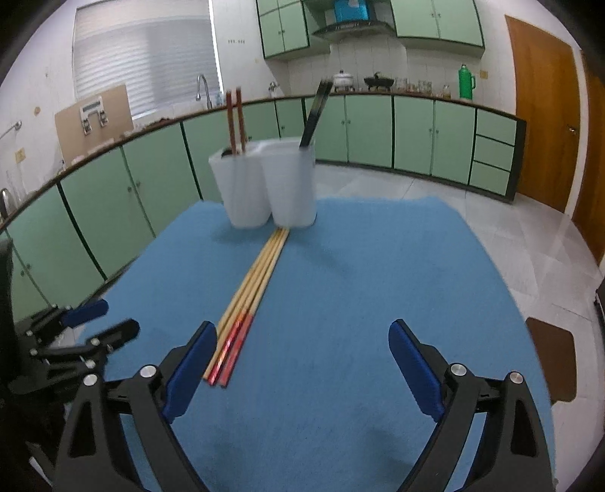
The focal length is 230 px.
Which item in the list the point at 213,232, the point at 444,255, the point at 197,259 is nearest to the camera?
the point at 444,255

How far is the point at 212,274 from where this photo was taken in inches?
11.20

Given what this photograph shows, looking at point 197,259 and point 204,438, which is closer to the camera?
point 204,438

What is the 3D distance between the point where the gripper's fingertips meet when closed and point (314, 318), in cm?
9.0

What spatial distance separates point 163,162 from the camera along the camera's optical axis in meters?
1.184

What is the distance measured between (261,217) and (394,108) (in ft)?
6.384

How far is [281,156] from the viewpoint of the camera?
272mm

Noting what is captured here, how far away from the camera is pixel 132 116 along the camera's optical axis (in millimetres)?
1229

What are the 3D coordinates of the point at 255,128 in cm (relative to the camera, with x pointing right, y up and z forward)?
(-38.8, 105.7, 166.8)

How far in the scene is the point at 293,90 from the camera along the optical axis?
8.250 ft

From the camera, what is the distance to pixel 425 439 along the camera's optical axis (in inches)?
4.31

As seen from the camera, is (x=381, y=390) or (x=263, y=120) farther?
(x=263, y=120)

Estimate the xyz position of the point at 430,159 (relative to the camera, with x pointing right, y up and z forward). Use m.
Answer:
(1.118, 0.861, 1.681)

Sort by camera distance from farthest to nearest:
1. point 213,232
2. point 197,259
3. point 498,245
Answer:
point 498,245 → point 213,232 → point 197,259

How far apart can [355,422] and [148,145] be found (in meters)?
1.555

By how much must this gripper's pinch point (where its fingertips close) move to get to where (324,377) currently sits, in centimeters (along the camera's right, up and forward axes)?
(1.7, -5.8, 3.8)

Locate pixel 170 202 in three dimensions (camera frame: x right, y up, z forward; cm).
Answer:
(-87.0, 36.4, 132.4)

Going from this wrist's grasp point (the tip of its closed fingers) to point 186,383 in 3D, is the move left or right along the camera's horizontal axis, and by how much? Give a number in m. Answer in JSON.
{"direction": "left", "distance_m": 0.045}

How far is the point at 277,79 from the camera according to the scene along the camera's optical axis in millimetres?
2285

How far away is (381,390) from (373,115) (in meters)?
2.197

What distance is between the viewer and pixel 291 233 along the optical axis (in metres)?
0.340

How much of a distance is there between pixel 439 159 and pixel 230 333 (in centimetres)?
211.2

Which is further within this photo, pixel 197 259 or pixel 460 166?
pixel 460 166

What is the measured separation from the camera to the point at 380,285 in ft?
0.782

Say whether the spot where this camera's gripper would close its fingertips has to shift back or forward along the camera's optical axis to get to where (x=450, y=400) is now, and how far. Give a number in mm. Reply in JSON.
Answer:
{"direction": "back", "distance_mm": 78}

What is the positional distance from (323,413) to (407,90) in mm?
2305

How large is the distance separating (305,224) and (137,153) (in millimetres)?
1318
